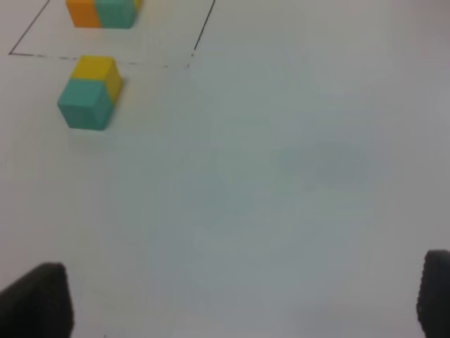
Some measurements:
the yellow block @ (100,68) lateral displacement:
0.13 m to the left
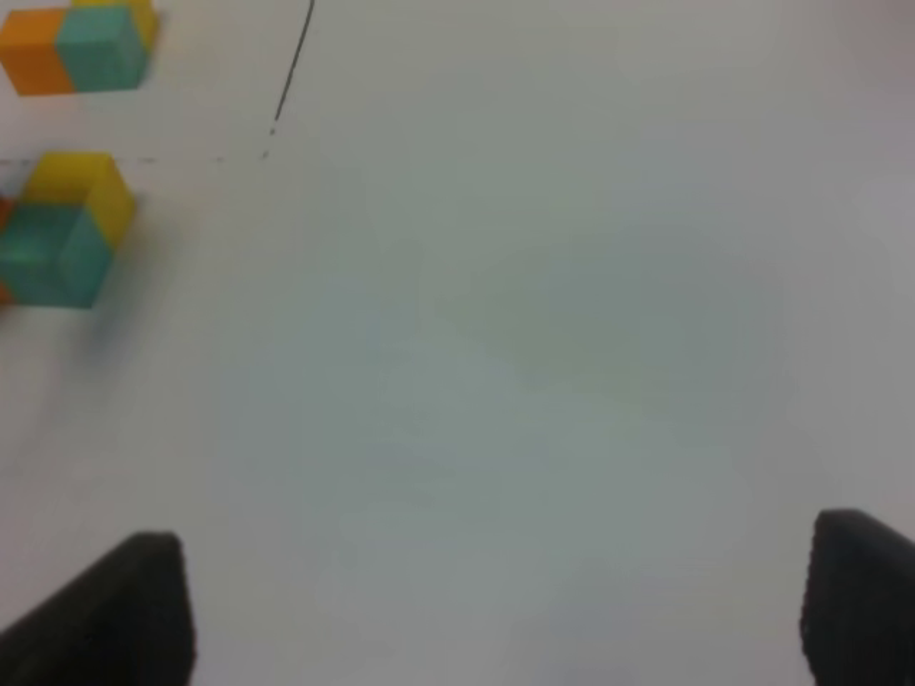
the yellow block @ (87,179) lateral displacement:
0.19 m to the left
